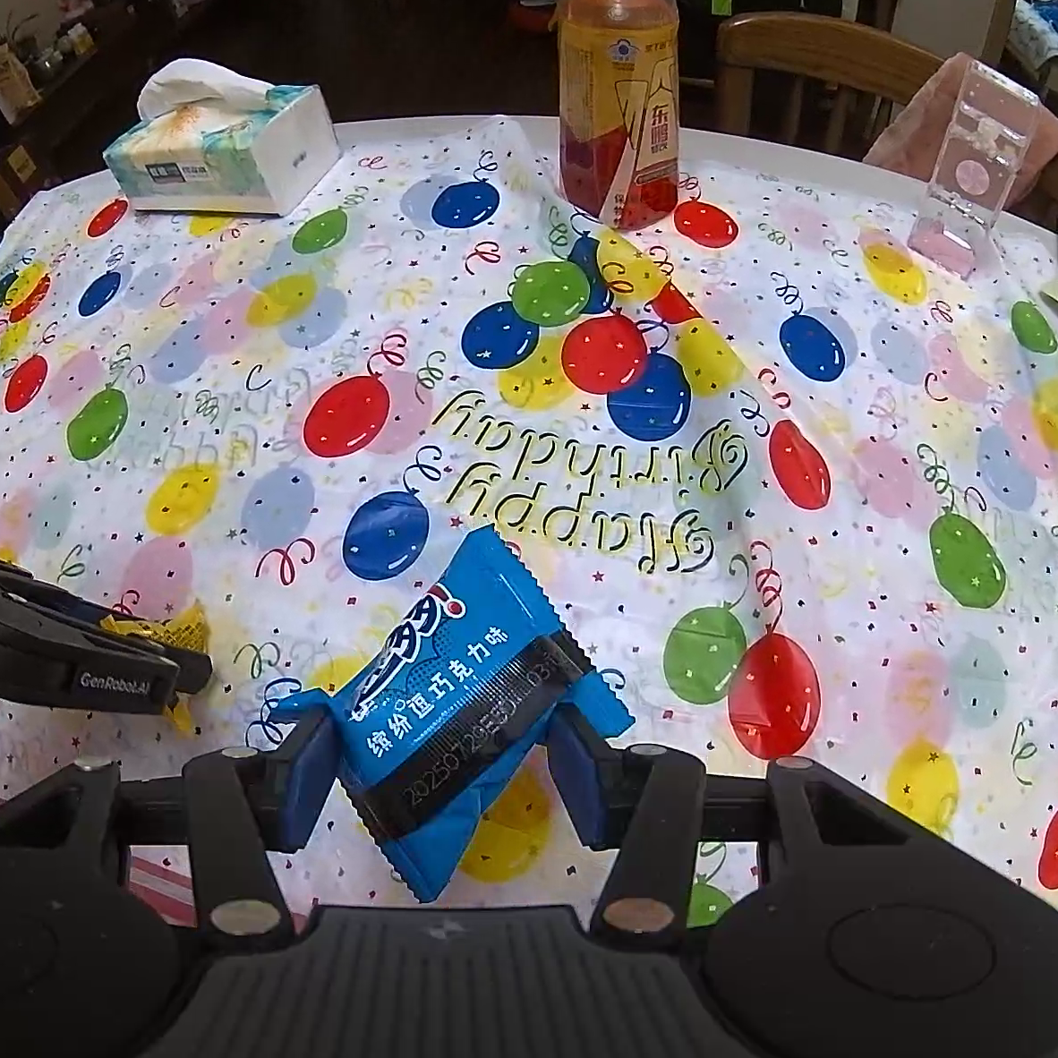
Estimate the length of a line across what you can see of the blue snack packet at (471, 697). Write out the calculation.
Actual size: about 6.0 cm
Opposite edges: (352, 804), (560, 619)
Size in pixels = sqrt((560 - 352)^2 + (804 - 619)^2) = 278 px
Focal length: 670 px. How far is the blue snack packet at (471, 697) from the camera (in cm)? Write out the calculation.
Depth = focal length * actual size / size in pixels = 670 * 6.0 / 278 = 14.5 cm
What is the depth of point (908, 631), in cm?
23.8
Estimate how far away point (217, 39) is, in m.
2.283
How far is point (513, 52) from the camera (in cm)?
172.8
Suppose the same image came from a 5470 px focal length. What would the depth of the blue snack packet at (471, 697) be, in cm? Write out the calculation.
Depth = focal length * actual size / size in pixels = 5470 * 6.0 / 278 = 118.1 cm
